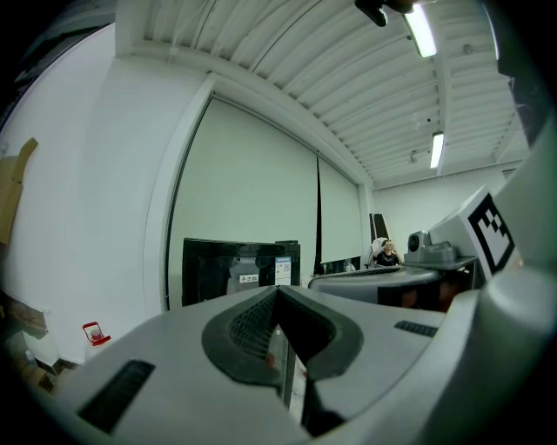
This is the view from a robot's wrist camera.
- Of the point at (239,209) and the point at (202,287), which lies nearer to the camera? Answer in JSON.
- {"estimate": "point at (202,287)"}
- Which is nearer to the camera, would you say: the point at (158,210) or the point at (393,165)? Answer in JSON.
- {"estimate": "point at (158,210)"}
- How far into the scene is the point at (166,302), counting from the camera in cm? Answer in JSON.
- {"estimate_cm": 64.5}
